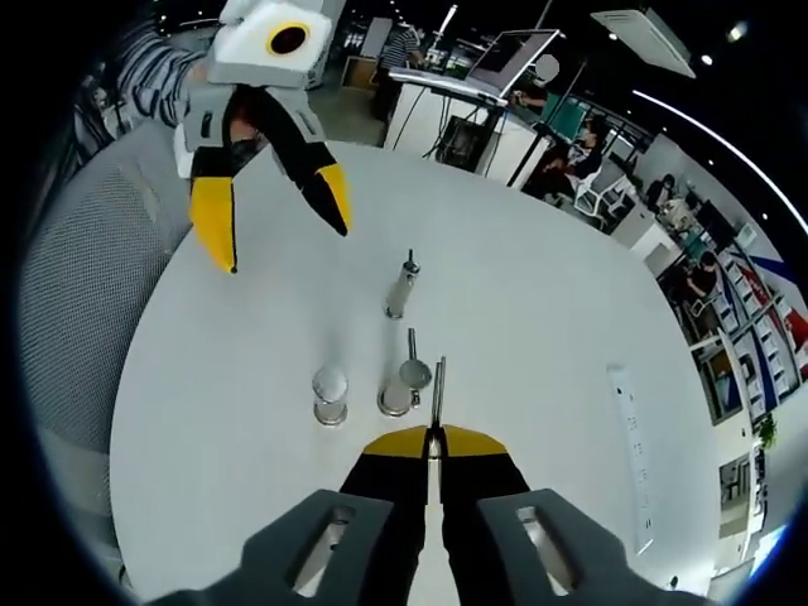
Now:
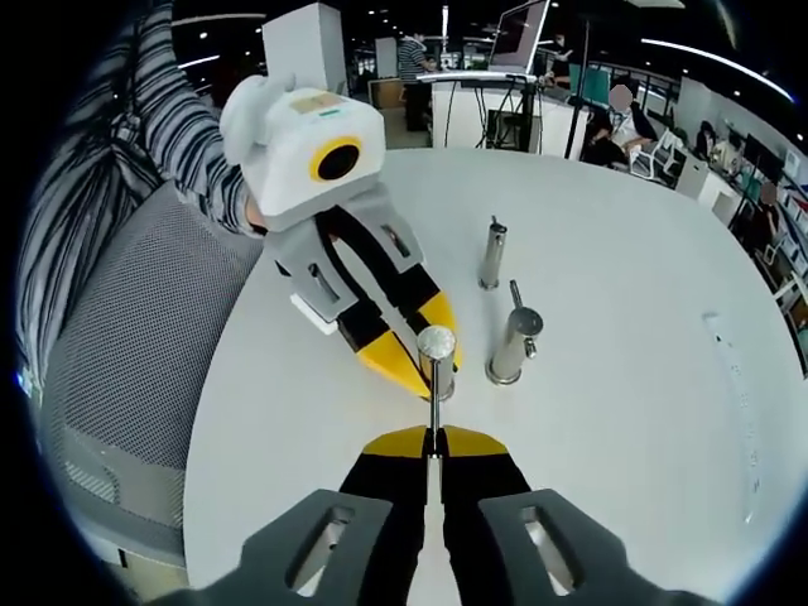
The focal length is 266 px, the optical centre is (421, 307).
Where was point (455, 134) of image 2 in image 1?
[408, 135]
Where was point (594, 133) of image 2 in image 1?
[548, 161]
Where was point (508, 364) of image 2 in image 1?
[399, 398]
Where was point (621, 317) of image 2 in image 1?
[519, 363]
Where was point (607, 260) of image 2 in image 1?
[519, 304]
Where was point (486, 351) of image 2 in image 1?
[380, 382]
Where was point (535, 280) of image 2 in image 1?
[441, 315]
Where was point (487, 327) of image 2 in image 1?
[384, 358]
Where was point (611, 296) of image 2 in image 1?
[514, 340]
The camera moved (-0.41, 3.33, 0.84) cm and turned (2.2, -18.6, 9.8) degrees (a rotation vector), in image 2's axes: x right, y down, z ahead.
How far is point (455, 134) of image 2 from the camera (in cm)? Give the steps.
Match in image 1: (408, 135)
Lens distortion: too large to triangulate
Estimated depth ≈ 168.8 cm
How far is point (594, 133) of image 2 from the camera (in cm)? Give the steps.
Match in image 1: (548, 161)
Lens distortion: too large to triangulate
Estimated depth ≈ 147.0 cm
